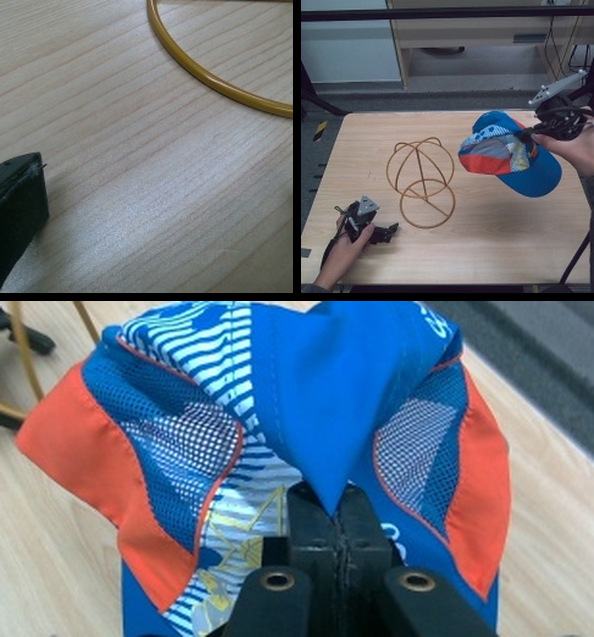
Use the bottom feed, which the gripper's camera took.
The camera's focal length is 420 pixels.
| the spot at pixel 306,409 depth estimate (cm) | 10.6 |
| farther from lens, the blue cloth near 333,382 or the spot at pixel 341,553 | blue cloth near 333,382 |
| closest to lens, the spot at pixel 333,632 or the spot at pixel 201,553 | spot at pixel 333,632 |
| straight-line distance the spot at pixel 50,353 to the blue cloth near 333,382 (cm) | 46.1 |
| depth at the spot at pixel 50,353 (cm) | 46.1 |
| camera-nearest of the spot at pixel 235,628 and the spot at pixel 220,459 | spot at pixel 235,628 |
